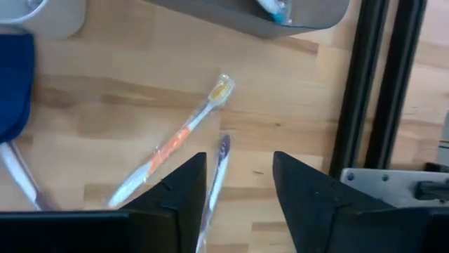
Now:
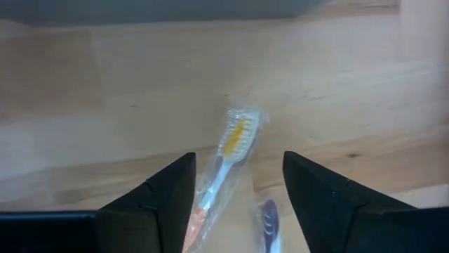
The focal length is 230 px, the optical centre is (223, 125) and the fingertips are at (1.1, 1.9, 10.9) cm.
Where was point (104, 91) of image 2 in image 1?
[154, 42]
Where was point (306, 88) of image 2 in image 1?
[261, 79]
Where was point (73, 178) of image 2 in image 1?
[117, 88]
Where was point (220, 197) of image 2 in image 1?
[200, 125]
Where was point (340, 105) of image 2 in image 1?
[277, 95]
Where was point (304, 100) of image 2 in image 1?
[259, 85]
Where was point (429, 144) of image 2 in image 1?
[319, 131]
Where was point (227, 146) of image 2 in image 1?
[213, 95]
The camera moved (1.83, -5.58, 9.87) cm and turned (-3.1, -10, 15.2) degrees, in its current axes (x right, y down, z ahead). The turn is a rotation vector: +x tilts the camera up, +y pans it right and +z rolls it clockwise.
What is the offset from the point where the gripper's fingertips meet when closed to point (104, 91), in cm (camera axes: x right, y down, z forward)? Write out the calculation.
In image 1: (154, 42)
Lens distortion: small
Without the rotation = (154, 42) rotated by (3.1, 10, -15.2) degrees = (175, 47)
Disparity in x = 175 − 104 = 71 px
Pixels from centre = 175 − 223 = -48 px
Depth = (focal length × move right − pixels from centre × move ahead) / disparity = (230 × 1.83 − (-48) × 9.87) / 71 = (420.9 − (-473.76)) / 71 = 894.66 / 71 = 12.6 cm
Right of the camera = (x − centre x) × depth / focal length = (104 − 223) × 12.6 / 230 = -6.5 cm
Down from the camera = (y − centre y) × depth / focal length = (91 − 125) × 12.6 / 230 = -1.9 cm
Offset = (right, down, depth) − fingertips = (-6.5, -1.9, 12.6) − (1.1, 1.9, 10.9) = (-7.6, -3.8, 1.7) cm
Between the fingers? no
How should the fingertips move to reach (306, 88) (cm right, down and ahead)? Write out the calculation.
In image 1: (261, 79)
Lens distortion: small
Without the rotation = (261, 79) rotated by (3.1, 10, -15.2) degrees = (288, 49)
Disparity in y = 49 − 88 = -39 px
Pixels from centre = 49 − 125 = -76 px
Depth = (focal length × move down − pixels from centre × move ahead) / disparity = (230 × (-5.58) − (-76) × 9.87) / (-39) = (-1283.4 − (-750.12)) / (-39) = -533.28 / (-39) = 13.7 cm
Right of the camera = (x − centre x) × depth / focal length = (306 − 223) × 13.7 / 230 = 4.9 cm
Down from the camera = (y − centre y) × depth / focal length = (88 − 125) × 13.7 / 230 = -2.2 cm
Offset = (right, down, depth) − fingertips = (4.9, -2.2, 13.7) − (1.1, 1.9, 10.9) = (3.8, -4.1, 2.8) cm
Between the fingers? no
